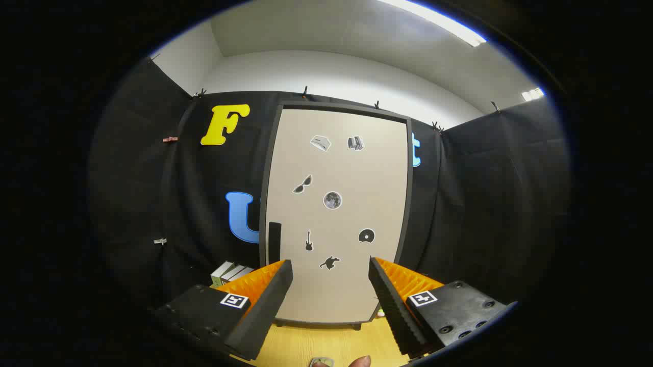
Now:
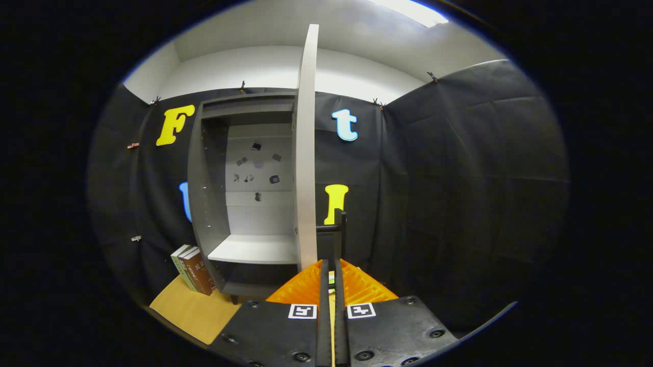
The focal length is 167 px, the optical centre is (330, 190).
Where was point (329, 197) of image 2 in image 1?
hidden
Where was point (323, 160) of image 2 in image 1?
hidden
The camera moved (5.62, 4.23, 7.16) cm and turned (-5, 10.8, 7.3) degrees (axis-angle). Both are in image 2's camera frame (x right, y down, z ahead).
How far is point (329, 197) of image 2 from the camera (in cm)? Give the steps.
Match in image 1: hidden, so can't triangulate
Depth by eye ≈ 105.8 cm
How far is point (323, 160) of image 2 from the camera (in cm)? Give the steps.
Match in image 1: hidden, so can't triangulate
Depth by eye ≈ 103.4 cm
